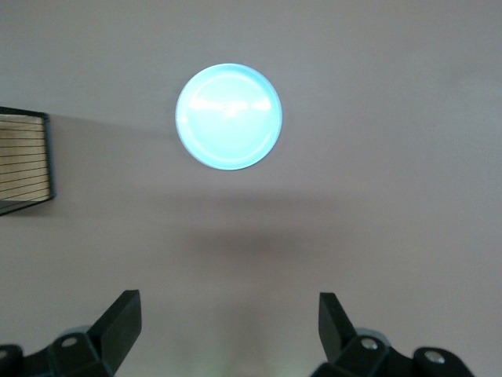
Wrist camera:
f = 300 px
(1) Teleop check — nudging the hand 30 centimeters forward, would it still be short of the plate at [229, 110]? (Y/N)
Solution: Y
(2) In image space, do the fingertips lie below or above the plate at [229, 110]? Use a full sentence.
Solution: In the photo, the fingertips are below the plate at [229, 110].
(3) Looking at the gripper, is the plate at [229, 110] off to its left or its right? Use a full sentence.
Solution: To bring the tool in line with the plate at [229, 110], nudge it left.
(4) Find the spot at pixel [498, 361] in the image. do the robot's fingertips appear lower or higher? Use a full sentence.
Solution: In the image, the robot's fingertips appear higher than the spot at pixel [498, 361].
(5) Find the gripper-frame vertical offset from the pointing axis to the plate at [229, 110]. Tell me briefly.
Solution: It's 15.8 centimeters up in the gripper's frame.
